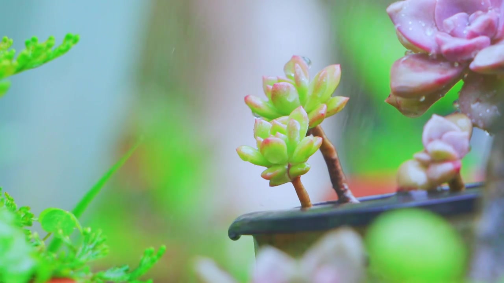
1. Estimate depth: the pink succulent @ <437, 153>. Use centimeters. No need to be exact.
About 20cm
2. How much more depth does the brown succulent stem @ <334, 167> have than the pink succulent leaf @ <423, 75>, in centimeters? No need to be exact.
About 4cm
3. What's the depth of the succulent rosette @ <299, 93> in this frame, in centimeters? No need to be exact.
About 24cm
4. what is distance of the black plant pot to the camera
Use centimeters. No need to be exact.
About 19cm
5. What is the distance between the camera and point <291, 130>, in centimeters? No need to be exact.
About 22cm
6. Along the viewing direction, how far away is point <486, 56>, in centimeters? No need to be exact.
About 20cm
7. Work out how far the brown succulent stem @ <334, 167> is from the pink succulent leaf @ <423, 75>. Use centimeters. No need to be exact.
About 6cm
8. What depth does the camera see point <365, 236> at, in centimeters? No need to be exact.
About 18cm
